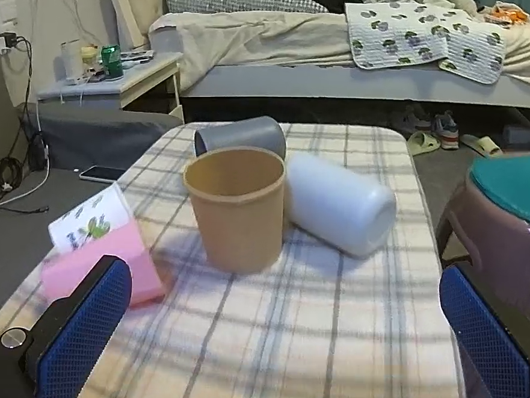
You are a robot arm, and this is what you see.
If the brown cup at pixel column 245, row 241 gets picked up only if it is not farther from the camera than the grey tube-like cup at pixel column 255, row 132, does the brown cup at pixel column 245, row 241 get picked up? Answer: yes
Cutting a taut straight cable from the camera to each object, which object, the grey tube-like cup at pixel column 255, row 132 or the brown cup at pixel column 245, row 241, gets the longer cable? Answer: the grey tube-like cup
